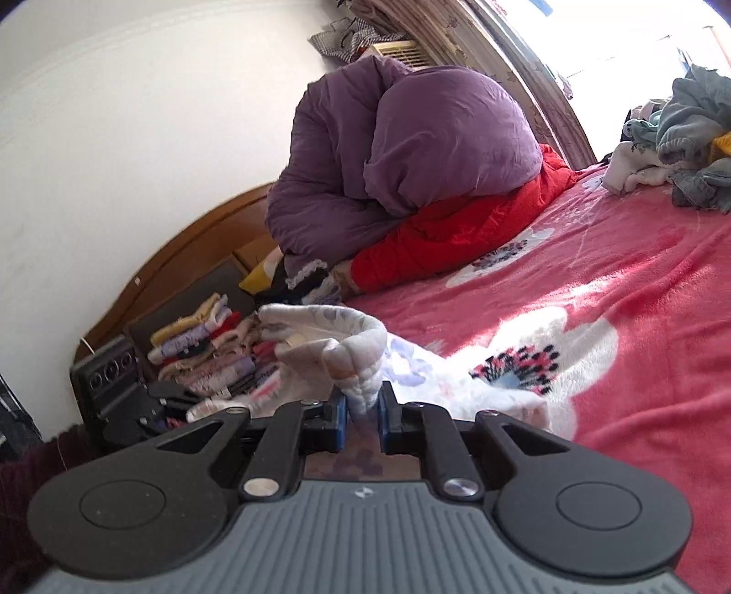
Give the depth of the surface at (462, 301) relative to the camera. Answer: approximately 0.52 m
please estimate depth for the surface at (243, 140) Answer: approximately 1.55 m
Compute the norm of the vector from the surface at (462, 301) to the surface at (373, 24). Answer: approximately 2.40 m
So how far away from us is the surface at (140, 253) in this picture? Answer: approximately 1.24 m
What depth would a depth sensor at the camera report for the surface at (373, 24)? Answer: approximately 1.81 m
